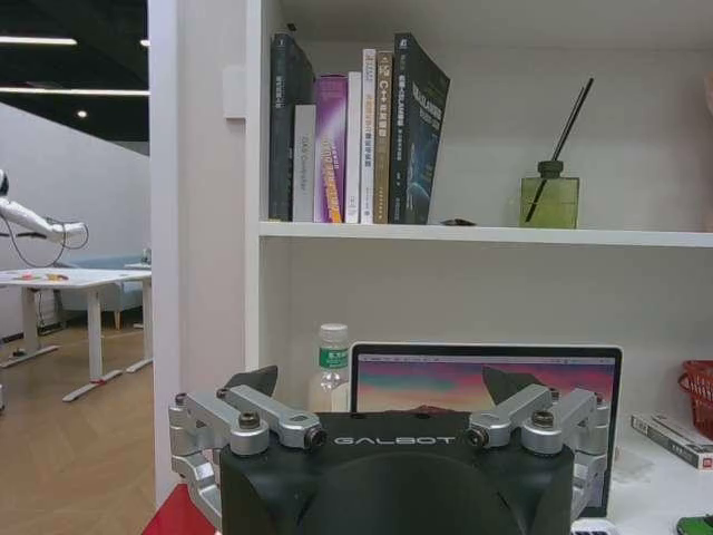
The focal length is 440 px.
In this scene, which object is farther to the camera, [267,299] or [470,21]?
[470,21]

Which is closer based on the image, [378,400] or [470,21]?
[378,400]

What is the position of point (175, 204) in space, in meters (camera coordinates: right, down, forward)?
(-0.338, -0.129, 0.810)

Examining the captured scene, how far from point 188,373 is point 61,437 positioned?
1995mm

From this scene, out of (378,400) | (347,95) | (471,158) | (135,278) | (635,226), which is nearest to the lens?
(378,400)

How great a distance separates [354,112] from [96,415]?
8.845 ft

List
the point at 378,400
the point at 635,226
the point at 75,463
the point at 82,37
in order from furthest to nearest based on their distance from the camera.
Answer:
the point at 82,37 > the point at 75,463 > the point at 635,226 > the point at 378,400

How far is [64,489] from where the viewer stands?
1838 millimetres

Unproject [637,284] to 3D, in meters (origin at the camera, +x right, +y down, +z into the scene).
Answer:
(0.514, 0.019, 0.804)

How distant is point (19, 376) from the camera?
124.79 inches

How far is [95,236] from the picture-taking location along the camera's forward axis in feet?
14.976

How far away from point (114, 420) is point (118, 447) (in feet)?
1.180

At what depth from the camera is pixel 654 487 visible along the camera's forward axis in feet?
1.952

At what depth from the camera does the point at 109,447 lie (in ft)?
7.202

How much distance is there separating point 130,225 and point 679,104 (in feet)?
19.714

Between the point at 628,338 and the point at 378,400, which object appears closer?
the point at 378,400

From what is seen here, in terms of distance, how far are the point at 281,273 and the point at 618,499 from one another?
57.1 cm

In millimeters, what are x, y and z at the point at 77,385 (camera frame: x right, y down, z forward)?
(-1942, 765, 3018)

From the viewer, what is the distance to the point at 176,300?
2.711 feet

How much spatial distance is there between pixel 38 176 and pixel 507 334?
4.906 m

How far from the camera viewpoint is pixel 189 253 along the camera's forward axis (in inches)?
32.35

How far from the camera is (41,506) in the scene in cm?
172.7

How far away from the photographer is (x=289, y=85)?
61.2 cm
